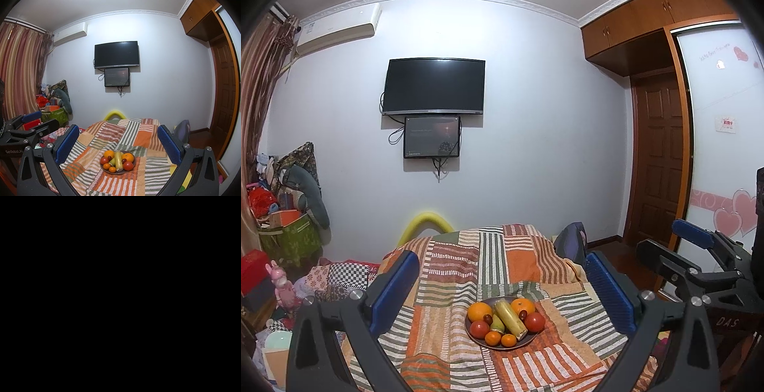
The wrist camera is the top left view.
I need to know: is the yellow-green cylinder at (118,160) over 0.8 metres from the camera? No
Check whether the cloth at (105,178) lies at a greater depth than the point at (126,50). No
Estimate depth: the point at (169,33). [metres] Somewhere near 1.20 metres.
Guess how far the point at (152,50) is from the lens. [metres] 1.32 metres or so.
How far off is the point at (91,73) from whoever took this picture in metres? Depth: 1.54 metres.
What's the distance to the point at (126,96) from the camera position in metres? Roughly 1.50 metres.
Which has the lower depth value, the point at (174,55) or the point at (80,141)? It's the point at (80,141).
